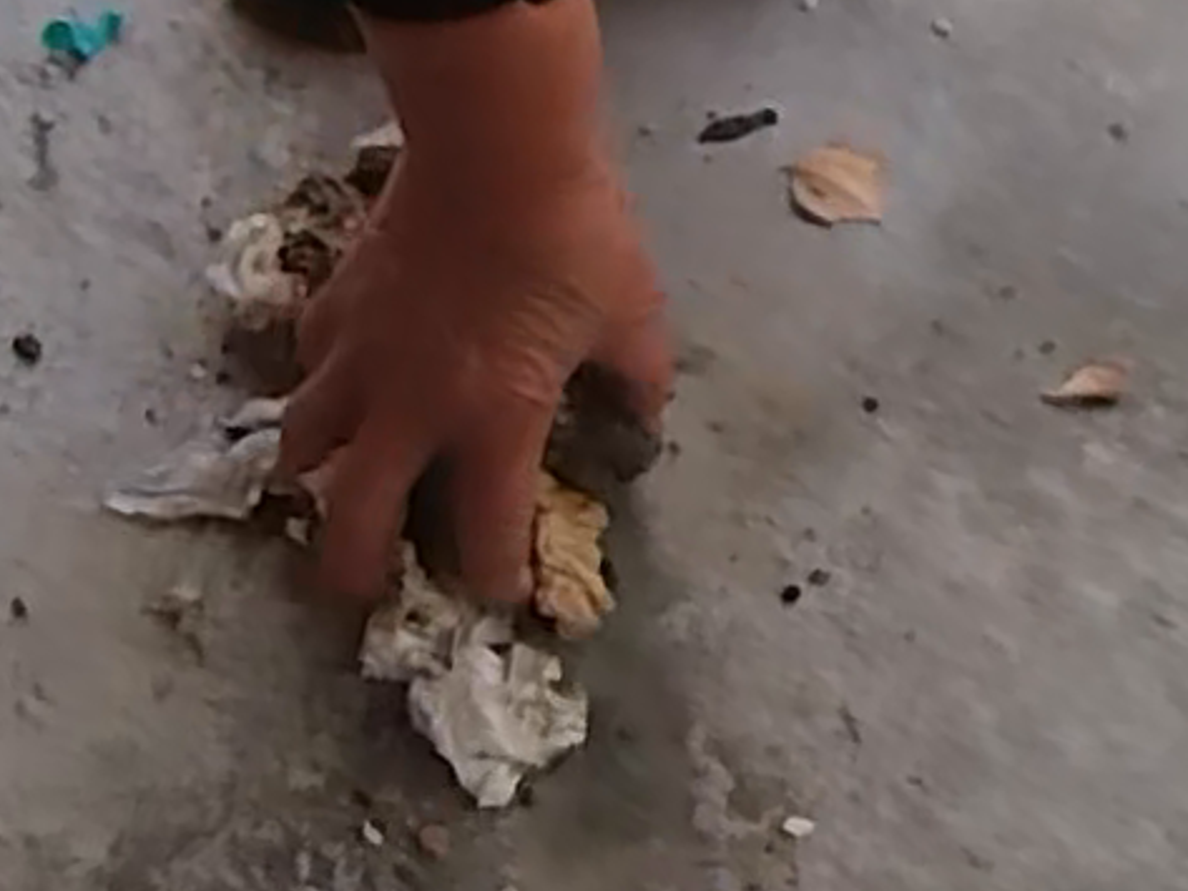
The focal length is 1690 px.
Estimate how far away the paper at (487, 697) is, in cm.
51.4
